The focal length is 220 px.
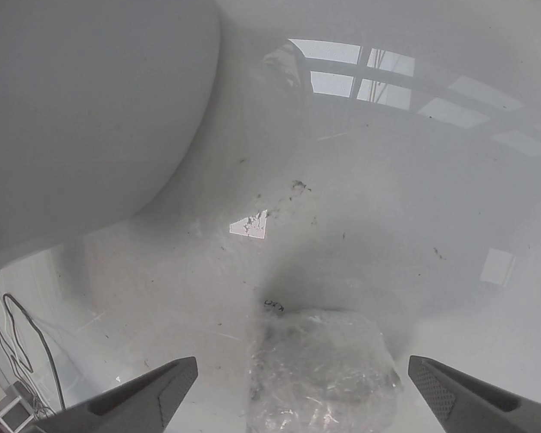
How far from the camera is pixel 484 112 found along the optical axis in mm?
79

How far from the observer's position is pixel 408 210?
9.7cm

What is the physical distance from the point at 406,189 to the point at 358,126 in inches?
1.50

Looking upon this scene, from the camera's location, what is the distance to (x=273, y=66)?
10.5 cm

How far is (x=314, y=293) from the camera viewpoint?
0.115 meters

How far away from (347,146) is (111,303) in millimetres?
207

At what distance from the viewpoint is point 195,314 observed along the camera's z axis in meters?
0.137

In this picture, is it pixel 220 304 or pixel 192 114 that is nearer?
pixel 192 114

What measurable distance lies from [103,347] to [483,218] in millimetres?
324

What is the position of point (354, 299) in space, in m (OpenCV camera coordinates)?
(0.045, 0.044, 0.109)

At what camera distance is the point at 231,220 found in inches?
4.78

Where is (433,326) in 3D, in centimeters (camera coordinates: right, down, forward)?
(9.4, 6.2, 9.8)

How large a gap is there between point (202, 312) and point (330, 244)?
9.3 cm

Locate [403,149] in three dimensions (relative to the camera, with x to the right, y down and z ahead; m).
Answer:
(0.062, -0.033, 0.094)

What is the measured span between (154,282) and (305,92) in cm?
14.8

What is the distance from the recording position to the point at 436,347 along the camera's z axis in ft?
0.324

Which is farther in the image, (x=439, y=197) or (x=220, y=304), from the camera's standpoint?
(x=220, y=304)

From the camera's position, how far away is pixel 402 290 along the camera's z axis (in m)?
0.102

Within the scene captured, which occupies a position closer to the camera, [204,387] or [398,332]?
[398,332]

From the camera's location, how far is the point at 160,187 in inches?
4.93

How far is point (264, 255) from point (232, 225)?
24 mm
